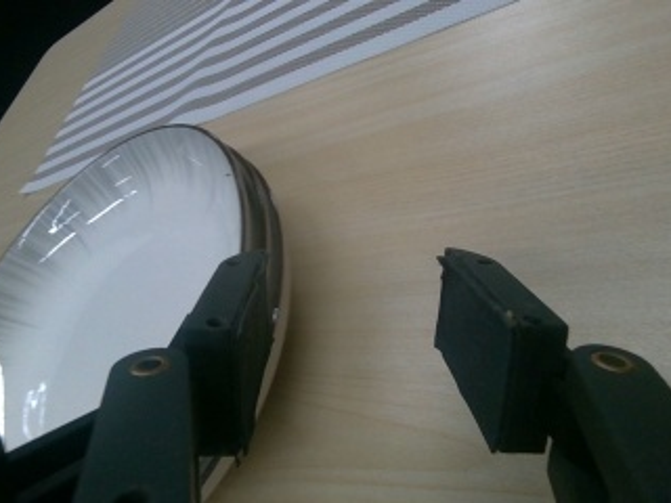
Prompt: From the camera's point of view, is point (42,254) more than 0.1 m away? (yes/no)
Response: yes

Prompt: depth of point (378,277)
Tell me briefly.
Response: It's roughly 0.165 m from the lens.

Prompt: Point (351,42) is it farther from camera than point (518,267)? (yes/no)
Response: yes

